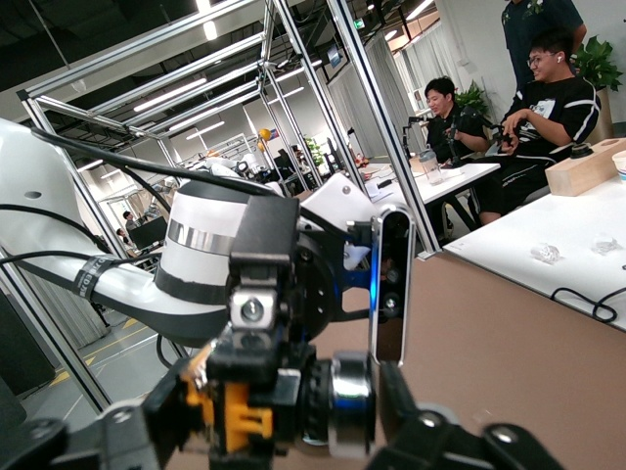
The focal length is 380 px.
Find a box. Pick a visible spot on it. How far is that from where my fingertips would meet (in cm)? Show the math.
Where the fingertips would meet: at (290, 374), depth ≈ 16.4 cm
Box: at (572, 176), depth ≈ 118.9 cm
Forward = object depth − fingertip depth = 118.9 − 16.4 = 102.5 cm
Right of the fingertips ≈ 82.6 cm
Down from the fingertips ≈ -24.9 cm
Straight-line distance = √(forward² + right² + down²) = √(102.5² + 82.6² + (-24.9)²) = 134.0 cm
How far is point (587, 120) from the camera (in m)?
2.063
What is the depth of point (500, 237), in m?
1.156
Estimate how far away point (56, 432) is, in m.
0.104
